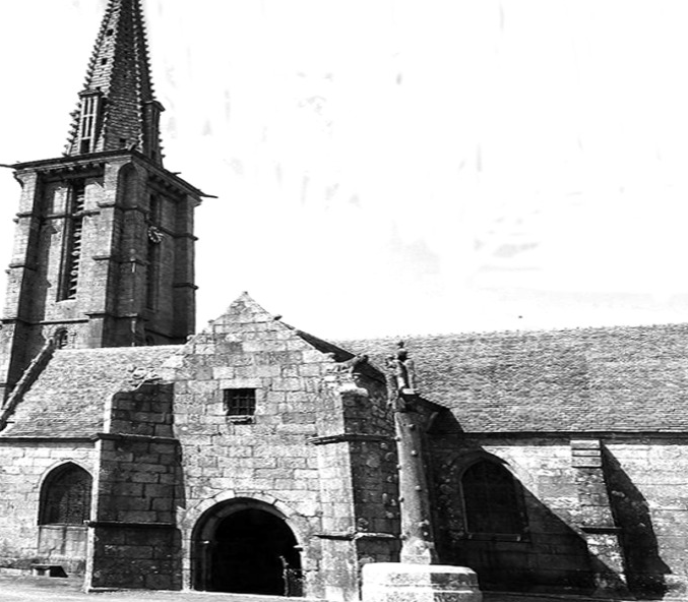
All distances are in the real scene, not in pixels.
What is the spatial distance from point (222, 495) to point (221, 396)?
2332 millimetres

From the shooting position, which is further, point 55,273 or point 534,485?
point 55,273

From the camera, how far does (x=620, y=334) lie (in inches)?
823

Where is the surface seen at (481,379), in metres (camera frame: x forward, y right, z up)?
(20.38, 4.23, -2.43)

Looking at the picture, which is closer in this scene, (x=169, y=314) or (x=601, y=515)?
(x=601, y=515)

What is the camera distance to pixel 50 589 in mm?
15459

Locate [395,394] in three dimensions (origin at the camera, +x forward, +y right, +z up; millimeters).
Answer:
(11063, 866, -1550)

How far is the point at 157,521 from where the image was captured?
15.6 m

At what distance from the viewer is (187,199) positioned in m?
41.0

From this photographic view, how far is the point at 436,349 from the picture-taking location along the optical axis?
72.5 ft

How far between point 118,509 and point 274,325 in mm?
5496

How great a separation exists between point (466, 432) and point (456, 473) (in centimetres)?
114

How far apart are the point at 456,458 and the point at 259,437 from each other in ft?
19.0

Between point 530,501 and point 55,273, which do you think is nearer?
point 530,501

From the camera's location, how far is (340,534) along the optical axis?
14.0m

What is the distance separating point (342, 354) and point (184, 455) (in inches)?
212

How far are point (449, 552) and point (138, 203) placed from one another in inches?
1023

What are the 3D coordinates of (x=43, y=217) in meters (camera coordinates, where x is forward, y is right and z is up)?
(37.16, -16.56, 4.62)

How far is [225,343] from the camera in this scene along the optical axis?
16.8 m

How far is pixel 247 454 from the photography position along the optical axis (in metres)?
15.7

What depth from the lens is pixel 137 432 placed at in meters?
16.0
